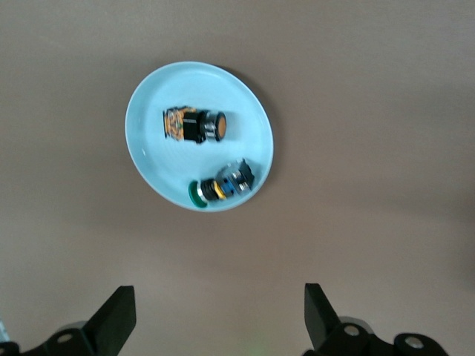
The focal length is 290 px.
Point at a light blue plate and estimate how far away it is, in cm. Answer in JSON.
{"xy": [168, 163], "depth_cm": 38.4}
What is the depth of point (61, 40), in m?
0.347
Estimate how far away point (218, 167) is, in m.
0.370
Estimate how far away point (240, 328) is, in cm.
49.8
